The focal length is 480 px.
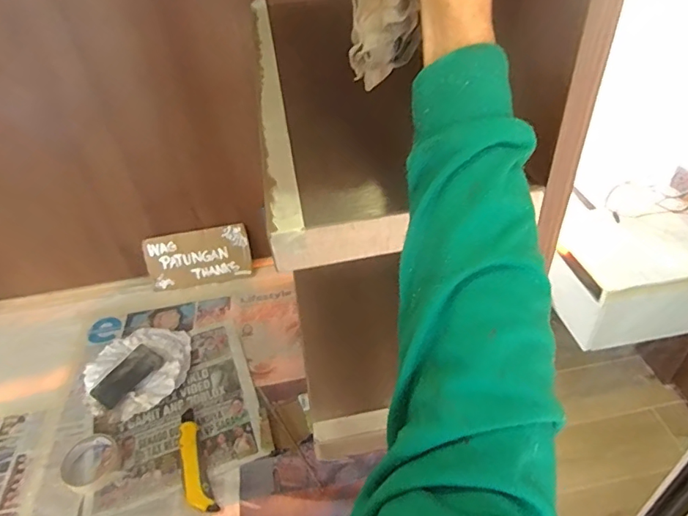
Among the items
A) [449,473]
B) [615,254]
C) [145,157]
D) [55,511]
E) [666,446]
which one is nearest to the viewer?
[449,473]

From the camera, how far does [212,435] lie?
0.78 meters

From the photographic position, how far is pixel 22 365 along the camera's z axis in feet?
3.03

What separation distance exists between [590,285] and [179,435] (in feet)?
3.71

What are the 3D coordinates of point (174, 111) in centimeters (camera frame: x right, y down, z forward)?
(-31.5, -27.3, 89.6)

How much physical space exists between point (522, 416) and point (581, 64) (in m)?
0.21

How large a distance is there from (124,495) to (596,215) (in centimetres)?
148.2

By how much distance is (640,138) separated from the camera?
145.6 cm

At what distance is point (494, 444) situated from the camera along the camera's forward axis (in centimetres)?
21.0

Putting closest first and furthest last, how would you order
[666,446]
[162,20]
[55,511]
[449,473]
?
[449,473] → [55,511] → [162,20] → [666,446]

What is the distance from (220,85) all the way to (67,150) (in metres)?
0.33

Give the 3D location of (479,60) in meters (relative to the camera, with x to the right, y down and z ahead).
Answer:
(0.067, -0.097, 0.238)

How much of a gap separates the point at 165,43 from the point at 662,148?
137.8 centimetres

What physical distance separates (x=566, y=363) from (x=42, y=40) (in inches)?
71.48

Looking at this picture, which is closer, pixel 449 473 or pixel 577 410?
pixel 449 473

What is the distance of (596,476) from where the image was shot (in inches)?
56.79

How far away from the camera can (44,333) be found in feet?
3.21

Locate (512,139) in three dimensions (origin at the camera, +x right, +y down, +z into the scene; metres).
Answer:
(0.083, -0.058, 0.236)

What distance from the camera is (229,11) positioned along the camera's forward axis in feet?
2.68

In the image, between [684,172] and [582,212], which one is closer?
[684,172]

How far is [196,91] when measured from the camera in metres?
0.88

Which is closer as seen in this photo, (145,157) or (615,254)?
(145,157)

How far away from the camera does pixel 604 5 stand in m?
0.27
